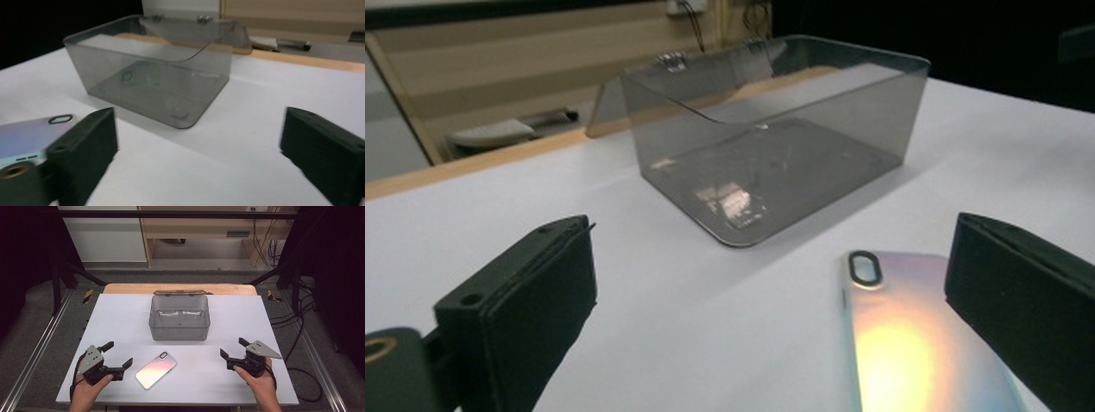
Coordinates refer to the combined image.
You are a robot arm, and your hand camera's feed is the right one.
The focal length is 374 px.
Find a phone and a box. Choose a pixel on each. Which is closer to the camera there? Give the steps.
Phone: pixel (917, 341), depth ≈ 19.4 cm
Box: pixel (778, 154), depth ≈ 24.2 cm
Depths: 19.4 < 24.2
Closer to the camera: phone
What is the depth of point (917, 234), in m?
0.280
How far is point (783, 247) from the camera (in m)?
0.272
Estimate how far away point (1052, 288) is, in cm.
6.4
